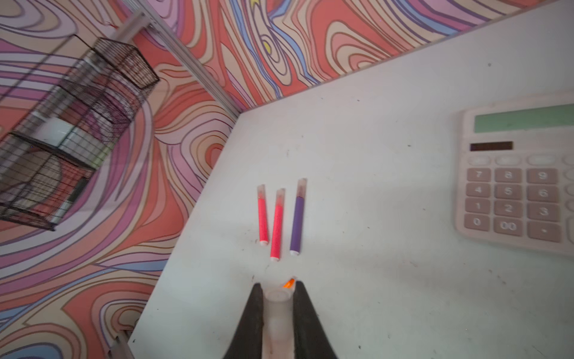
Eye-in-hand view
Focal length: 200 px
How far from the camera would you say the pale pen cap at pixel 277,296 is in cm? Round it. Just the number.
9
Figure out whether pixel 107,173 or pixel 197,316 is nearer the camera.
pixel 197,316
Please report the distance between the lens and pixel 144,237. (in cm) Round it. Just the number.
58
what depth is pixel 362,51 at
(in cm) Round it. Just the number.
47
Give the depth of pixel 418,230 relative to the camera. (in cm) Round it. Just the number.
25
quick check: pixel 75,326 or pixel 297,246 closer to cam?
pixel 297,246
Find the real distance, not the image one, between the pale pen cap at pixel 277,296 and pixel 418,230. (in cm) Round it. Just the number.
24
